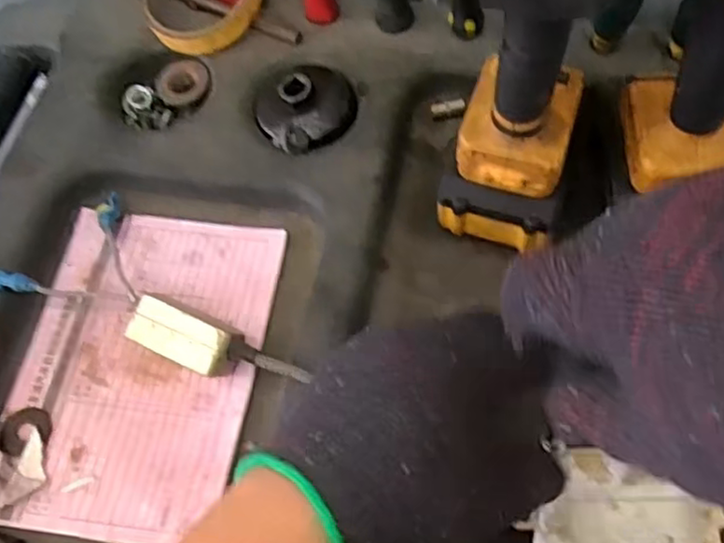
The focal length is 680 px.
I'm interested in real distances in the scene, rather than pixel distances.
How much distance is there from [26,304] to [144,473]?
138 millimetres

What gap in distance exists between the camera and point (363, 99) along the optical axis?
1.598 feet

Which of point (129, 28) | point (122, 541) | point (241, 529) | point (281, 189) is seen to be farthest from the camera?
point (129, 28)

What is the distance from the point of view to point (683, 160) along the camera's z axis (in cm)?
37.6

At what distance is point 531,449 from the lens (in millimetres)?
289

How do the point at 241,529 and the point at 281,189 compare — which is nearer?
the point at 241,529

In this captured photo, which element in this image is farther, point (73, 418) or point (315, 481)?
point (73, 418)

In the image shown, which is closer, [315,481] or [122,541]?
[315,481]

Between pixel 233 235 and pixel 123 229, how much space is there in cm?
7.5

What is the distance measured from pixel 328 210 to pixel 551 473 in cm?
22.3

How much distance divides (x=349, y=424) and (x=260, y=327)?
188mm

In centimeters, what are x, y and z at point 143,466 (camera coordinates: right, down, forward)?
(-12.6, 11.3, 39.7)

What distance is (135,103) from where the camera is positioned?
0.51 meters

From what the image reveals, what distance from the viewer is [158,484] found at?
392 millimetres

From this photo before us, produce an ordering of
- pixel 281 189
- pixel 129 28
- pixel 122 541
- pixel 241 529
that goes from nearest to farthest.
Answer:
1. pixel 241 529
2. pixel 122 541
3. pixel 281 189
4. pixel 129 28

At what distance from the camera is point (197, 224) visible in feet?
1.56

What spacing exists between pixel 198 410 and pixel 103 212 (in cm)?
15.7

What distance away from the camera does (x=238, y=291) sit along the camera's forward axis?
1.475 ft

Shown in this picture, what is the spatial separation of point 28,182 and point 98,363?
0.431 feet

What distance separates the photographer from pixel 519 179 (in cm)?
39.1

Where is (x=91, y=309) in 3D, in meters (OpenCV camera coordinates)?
(-0.176, 0.025, 0.452)

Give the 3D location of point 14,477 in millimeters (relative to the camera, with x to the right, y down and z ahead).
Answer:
(-199, 118, 399)

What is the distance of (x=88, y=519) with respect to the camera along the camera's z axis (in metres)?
0.39
